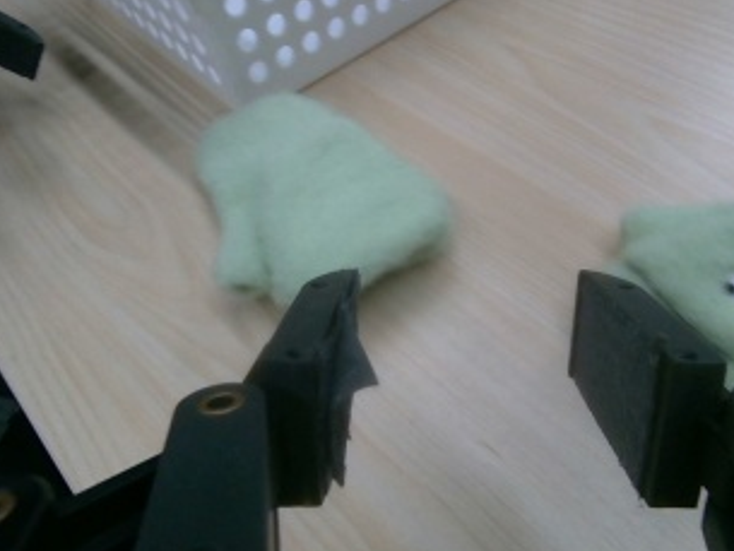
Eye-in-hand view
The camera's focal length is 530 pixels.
What's the length of the vector from the plain mitten @ column 318, row 203 to the white perforated basket @ column 270, row 27 (centimetres)? A rough figure will do. Just the number.
Answer:
9
How far away does the plain mitten @ column 318, row 203 sit from the point where this was shot (centimetres)? A rough figure will do. Just the number.
Answer:
19
Tell me if point column 104, row 126 is farther away than the white perforated basket @ column 270, row 27.
Answer:
yep
